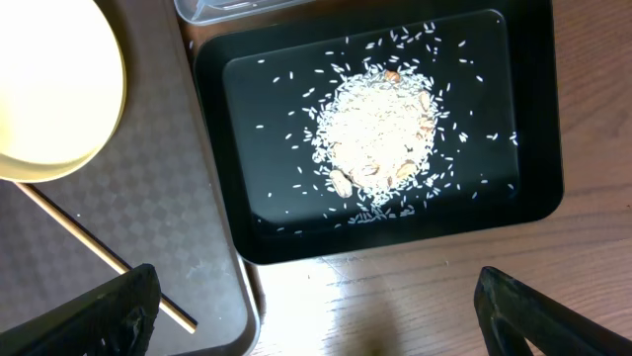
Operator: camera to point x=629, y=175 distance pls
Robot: Roughly 29.0 centimeters.
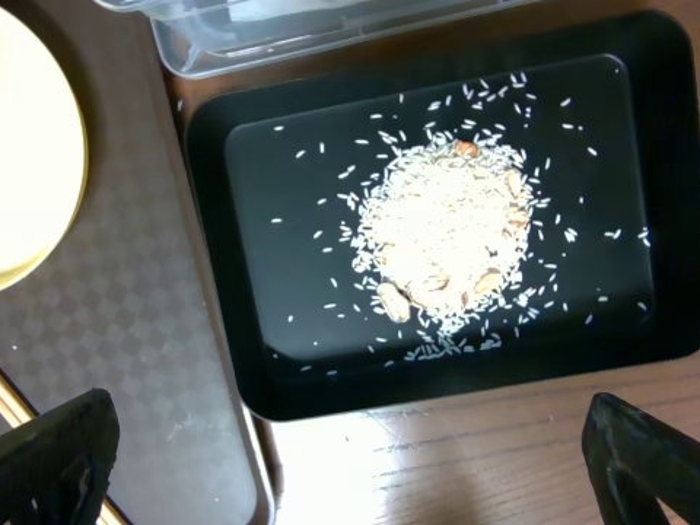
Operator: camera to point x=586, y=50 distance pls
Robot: Roughly 27.4 centimeters.
